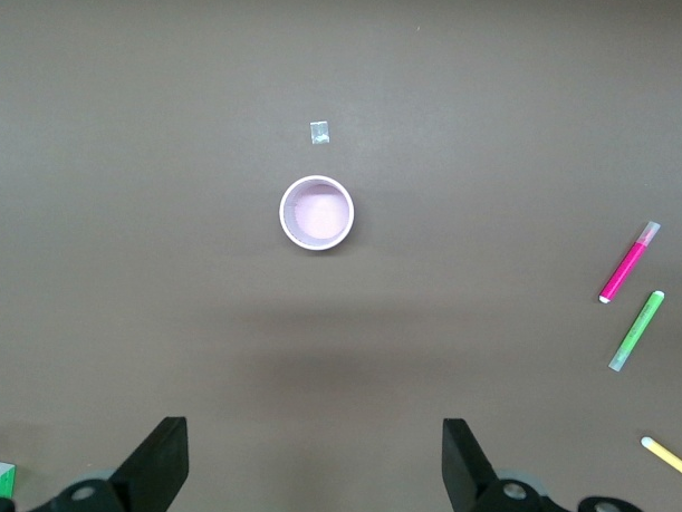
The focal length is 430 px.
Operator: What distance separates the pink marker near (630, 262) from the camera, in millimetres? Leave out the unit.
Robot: 607
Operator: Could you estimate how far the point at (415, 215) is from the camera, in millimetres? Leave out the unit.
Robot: 622
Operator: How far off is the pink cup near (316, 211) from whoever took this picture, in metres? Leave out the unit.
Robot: 0.620
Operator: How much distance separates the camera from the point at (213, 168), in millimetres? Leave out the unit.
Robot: 624
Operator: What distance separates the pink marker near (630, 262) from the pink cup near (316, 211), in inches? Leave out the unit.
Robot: 17.8
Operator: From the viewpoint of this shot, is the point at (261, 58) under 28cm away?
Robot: No
